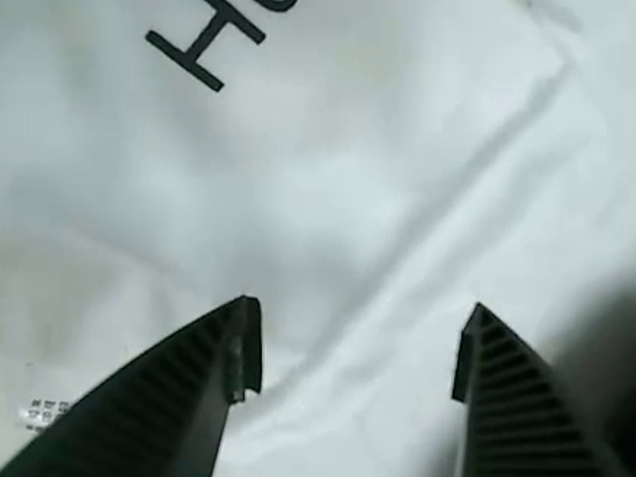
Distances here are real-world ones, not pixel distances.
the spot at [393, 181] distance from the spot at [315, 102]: 2.9 cm
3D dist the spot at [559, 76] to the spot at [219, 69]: 8.2 cm
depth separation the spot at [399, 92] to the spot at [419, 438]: 4.4 cm
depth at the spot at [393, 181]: 17.1 cm
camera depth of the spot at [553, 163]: 17.0 cm
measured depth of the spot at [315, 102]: 16.2 cm
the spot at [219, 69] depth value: 15.8 cm
